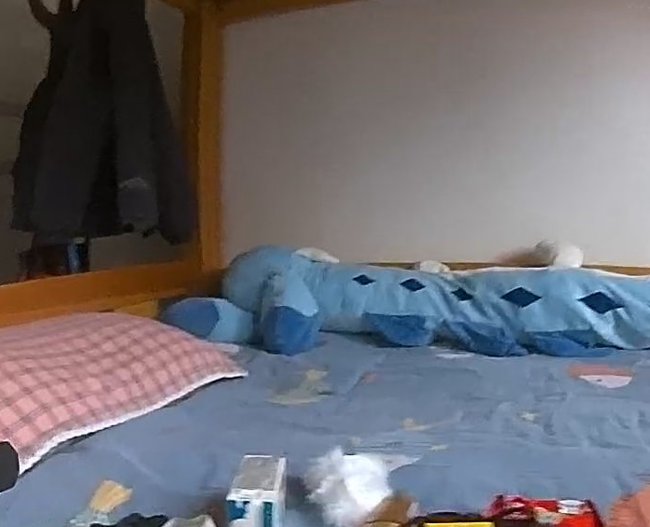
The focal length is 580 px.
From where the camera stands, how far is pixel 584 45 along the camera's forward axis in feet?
4.30

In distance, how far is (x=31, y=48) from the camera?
68.28 inches

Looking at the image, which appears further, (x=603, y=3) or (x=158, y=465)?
(x=603, y=3)

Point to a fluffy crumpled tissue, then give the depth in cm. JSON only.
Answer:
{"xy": [345, 485], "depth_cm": 47.2}

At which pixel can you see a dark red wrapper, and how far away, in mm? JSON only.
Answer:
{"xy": [547, 516], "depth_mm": 421}

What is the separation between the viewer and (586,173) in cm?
132.1

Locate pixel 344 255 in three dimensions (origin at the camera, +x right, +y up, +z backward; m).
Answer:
(0.050, 0.023, -1.535)

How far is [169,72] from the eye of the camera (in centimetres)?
157.0

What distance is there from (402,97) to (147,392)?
3.357 ft

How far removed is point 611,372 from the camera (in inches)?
37.78

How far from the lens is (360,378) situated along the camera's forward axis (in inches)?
41.19

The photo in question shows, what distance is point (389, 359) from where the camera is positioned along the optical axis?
3.816 ft

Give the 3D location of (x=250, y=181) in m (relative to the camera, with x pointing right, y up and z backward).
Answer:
(-0.214, 0.239, -1.632)

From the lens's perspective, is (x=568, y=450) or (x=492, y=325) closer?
(x=568, y=450)

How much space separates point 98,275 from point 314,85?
0.78 m

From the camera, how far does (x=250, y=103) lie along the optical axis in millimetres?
1633

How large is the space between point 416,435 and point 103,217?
3.197ft

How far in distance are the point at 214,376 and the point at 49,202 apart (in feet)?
2.15

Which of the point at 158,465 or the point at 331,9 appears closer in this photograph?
the point at 158,465
